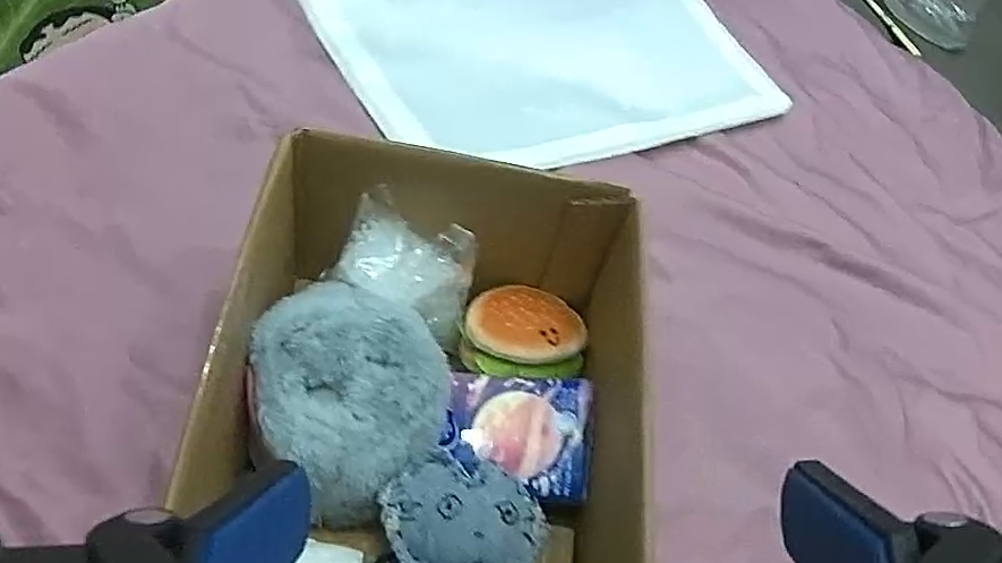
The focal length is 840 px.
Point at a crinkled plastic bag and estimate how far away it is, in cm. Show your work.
Location: (404, 253)
Edge pixels: (349, 235), (467, 295)
Apparent span = √((467 − 349)² + (295 − 235)²) = 132 px
Actual span ≈ 5.9 cm
Distance = focal length × actual span / apparent span = 840 × 5.9 / 132 = 37.5 cm
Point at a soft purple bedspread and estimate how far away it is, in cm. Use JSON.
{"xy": [897, 309], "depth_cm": 50.0}
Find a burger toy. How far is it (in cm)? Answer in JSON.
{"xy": [525, 326], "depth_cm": 37.4}
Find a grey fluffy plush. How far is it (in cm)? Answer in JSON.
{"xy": [344, 383], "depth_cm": 31.2}
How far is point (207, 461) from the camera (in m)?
0.266
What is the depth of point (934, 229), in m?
0.569
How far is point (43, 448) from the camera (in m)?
0.311
